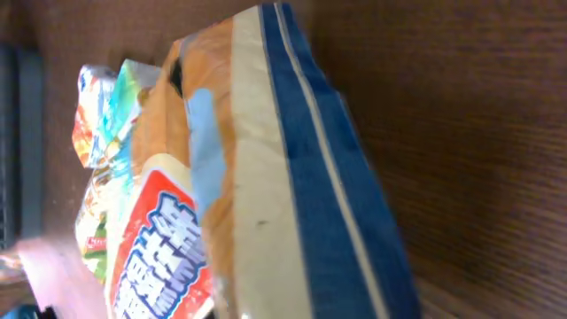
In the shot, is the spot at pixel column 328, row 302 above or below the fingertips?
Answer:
Below.
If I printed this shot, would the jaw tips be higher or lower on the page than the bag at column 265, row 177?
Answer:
Lower.
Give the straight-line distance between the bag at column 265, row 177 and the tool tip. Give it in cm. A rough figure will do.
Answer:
About 4 cm.
